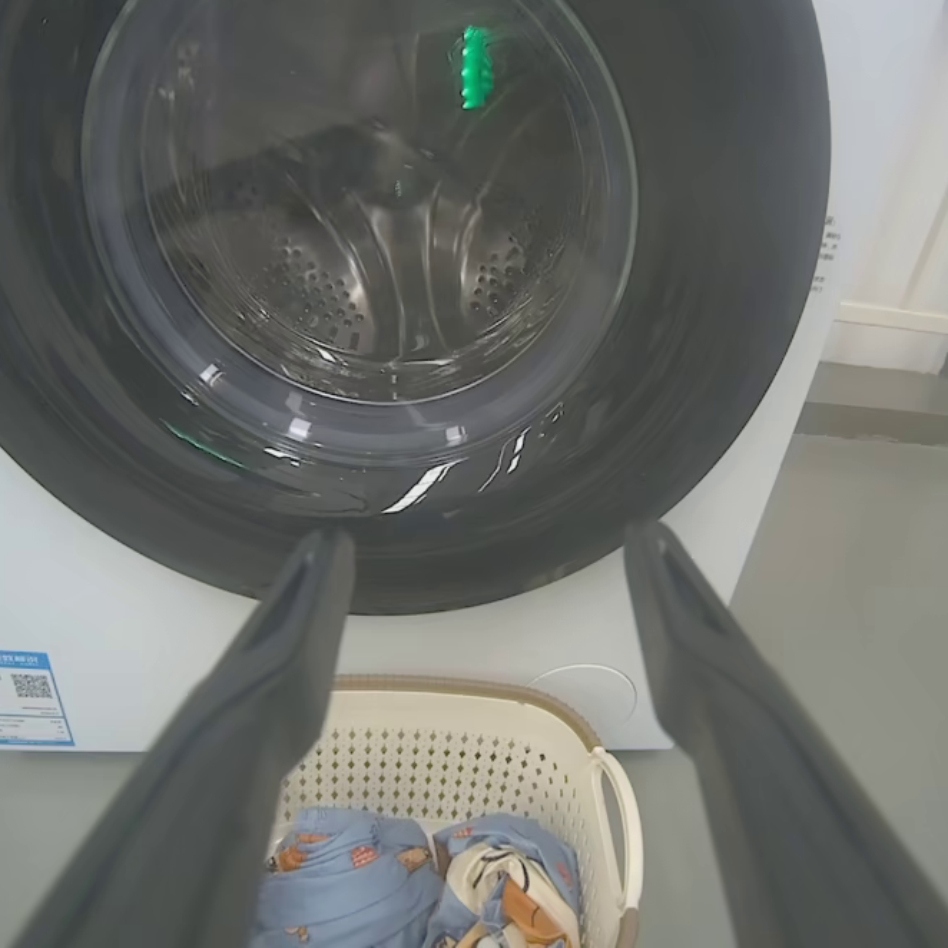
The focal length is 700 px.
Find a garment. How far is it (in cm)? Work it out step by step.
Position in the image: (511, 902)
Endpoints: (446, 881), (577, 881)
Size in the image = 577 - 446 = 131 px
Real size ≈ 8.7 cm
Depth = focal length × real size / size in the image = 700 × 8.7 / 131 = 46.5 cm
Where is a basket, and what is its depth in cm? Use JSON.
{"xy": [434, 752], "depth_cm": 55.5}
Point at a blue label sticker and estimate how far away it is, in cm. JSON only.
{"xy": [9, 678], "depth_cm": 51.6}
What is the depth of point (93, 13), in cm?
31.7
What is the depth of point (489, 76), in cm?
37.2
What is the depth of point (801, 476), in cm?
124.6
